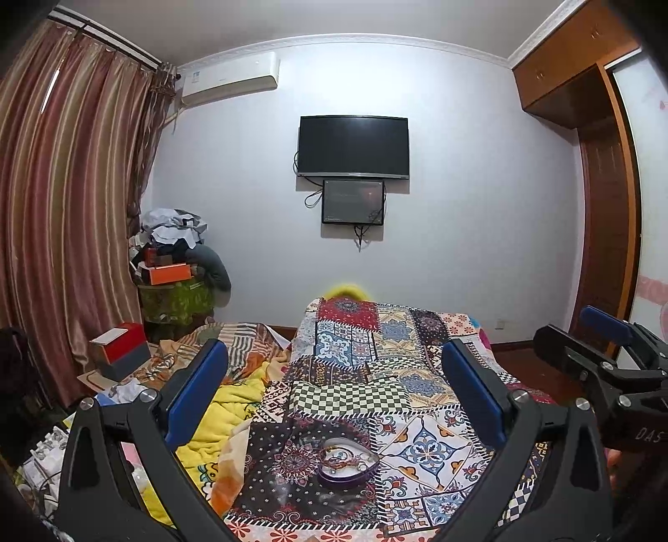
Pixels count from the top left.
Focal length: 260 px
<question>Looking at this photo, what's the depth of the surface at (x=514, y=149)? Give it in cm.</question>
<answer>Estimated at 148.4 centimetres.</answer>
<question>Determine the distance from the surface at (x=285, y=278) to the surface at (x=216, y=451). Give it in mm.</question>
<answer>~1433 millimetres</answer>
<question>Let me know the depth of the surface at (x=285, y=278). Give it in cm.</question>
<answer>Depth: 178.9 centimetres.</answer>
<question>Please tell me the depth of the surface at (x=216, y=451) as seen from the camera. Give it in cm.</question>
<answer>Around 39.5 centimetres.</answer>
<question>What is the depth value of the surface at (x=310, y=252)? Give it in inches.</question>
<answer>The surface at (x=310, y=252) sits about 68.7 inches away.</answer>
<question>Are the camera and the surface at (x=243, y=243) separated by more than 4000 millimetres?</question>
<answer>no</answer>
